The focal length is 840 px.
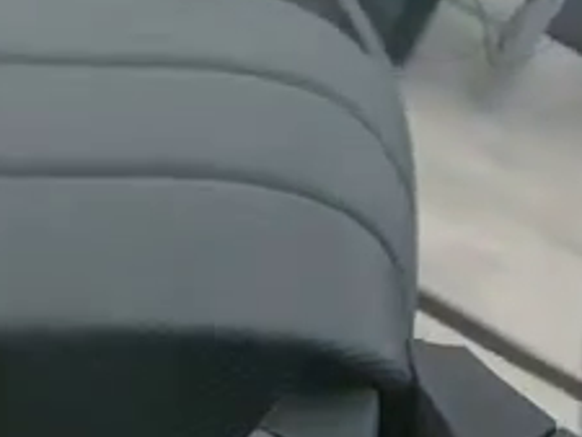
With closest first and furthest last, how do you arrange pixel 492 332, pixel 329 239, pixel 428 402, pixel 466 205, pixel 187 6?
pixel 428 402 → pixel 329 239 → pixel 187 6 → pixel 492 332 → pixel 466 205

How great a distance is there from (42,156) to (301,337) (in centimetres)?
4.3

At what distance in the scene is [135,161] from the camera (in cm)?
11.0

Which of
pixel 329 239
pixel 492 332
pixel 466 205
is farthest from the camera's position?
pixel 466 205

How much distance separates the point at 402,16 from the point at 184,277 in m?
2.789

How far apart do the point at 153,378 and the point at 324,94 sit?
0.050m

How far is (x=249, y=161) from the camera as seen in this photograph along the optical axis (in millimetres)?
111

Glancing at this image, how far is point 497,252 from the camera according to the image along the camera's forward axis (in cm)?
240.8

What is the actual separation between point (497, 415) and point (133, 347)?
41mm

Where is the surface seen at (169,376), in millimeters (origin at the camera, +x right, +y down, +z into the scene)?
(-14, 18, 95)

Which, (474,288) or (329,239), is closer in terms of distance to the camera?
(329,239)

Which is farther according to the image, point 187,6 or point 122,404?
point 187,6

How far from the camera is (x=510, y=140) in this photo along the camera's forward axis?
298.0 centimetres

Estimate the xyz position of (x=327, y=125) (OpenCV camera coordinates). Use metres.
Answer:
(0.005, -0.013, 0.119)

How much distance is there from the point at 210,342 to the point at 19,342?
0.070 feet

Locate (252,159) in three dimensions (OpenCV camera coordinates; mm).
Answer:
(-5, -8, 112)

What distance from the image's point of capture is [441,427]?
0.076 meters

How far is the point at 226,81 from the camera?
0.122 metres

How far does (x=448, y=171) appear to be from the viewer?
2626 mm

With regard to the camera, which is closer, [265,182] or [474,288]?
[265,182]

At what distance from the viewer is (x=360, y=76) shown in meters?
0.132

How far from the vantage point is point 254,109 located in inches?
4.66

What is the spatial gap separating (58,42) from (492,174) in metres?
2.712
